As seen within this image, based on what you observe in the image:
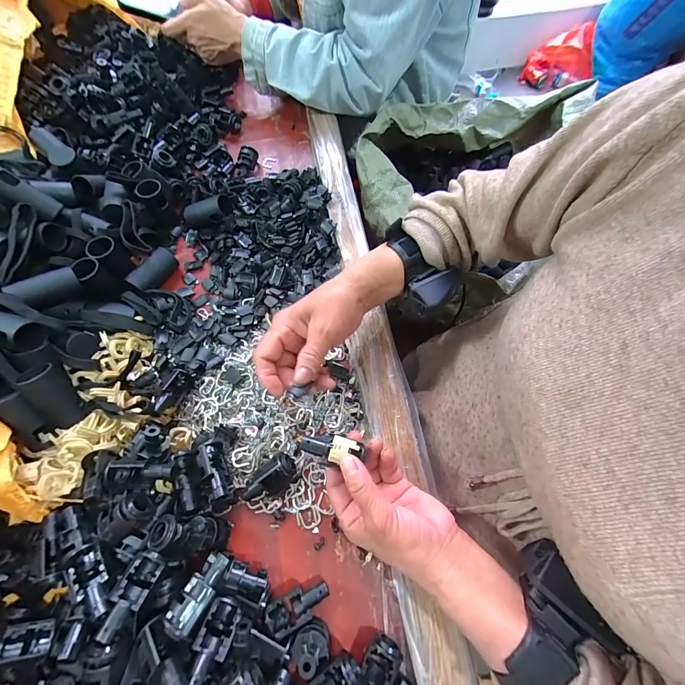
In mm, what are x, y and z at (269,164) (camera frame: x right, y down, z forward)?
(-114, -279, 510)

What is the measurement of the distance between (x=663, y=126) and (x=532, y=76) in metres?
1.865

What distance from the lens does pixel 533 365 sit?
0.218 meters

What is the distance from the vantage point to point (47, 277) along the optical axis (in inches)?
13.55

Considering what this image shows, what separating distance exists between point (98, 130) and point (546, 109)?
72.0 centimetres

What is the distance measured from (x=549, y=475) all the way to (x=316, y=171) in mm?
464

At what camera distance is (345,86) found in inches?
18.74

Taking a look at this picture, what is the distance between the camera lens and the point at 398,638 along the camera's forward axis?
10.60 inches

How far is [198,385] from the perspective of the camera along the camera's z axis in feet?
1.186

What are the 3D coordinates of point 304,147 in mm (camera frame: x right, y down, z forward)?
(-62, -315, 528)

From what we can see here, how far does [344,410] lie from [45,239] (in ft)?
1.256

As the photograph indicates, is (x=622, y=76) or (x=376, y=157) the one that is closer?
(x=376, y=157)

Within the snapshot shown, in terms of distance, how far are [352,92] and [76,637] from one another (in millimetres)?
665

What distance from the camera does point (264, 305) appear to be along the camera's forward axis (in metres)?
0.394

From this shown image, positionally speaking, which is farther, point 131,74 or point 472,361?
point 131,74

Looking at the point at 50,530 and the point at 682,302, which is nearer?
the point at 682,302

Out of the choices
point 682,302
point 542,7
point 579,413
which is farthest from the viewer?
point 542,7

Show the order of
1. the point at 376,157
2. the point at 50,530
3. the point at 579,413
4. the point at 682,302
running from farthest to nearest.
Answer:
the point at 376,157, the point at 50,530, the point at 579,413, the point at 682,302

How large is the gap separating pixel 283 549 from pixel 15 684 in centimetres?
20.6

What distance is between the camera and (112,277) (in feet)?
1.266

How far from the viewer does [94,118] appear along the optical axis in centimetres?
48.2

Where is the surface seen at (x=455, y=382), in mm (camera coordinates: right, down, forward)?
(118, 42, 341)

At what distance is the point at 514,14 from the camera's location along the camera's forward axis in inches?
54.05
